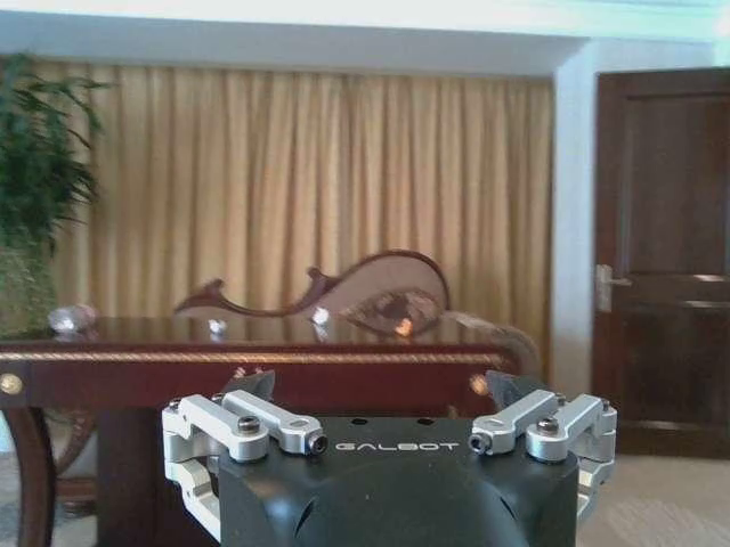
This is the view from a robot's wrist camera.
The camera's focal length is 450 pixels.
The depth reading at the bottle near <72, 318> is 1.11 metres.
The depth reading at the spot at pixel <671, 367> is 2.32 metres.
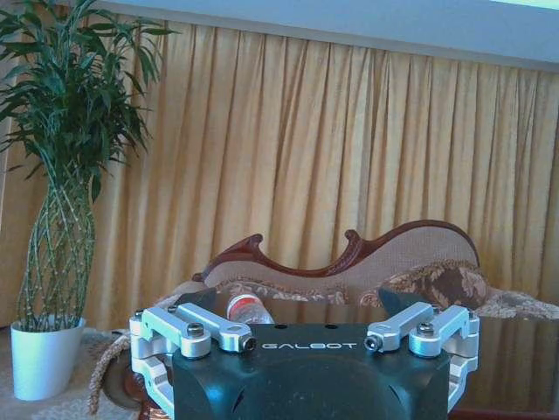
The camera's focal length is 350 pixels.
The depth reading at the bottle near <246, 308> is 0.53 metres.
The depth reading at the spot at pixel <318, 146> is 2.59 metres.
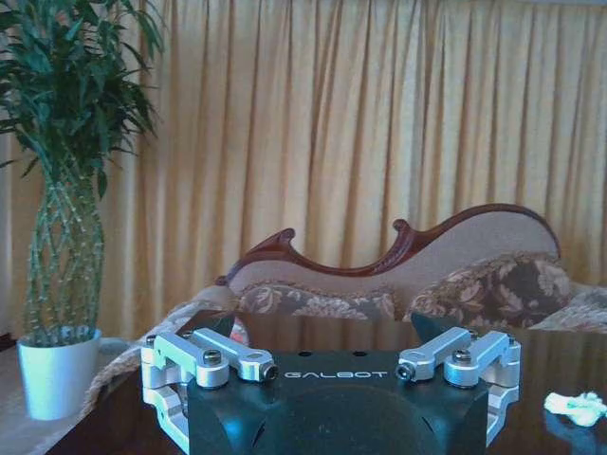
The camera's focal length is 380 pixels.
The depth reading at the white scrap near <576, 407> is 0.38 metres.
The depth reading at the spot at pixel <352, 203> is 2.39 metres.
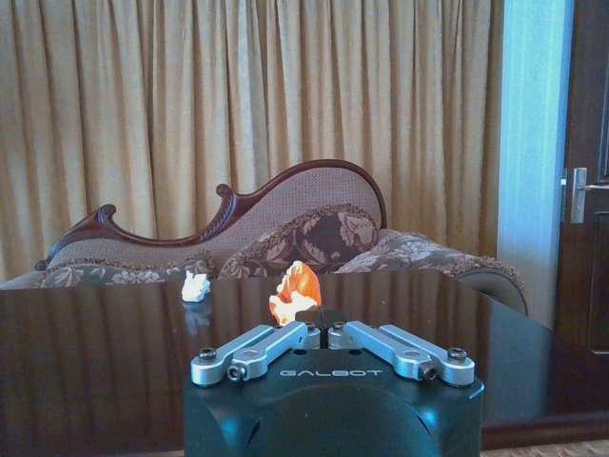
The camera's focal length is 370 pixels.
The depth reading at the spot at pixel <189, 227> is 2.36 metres.
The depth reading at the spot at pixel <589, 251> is 1.63 metres.
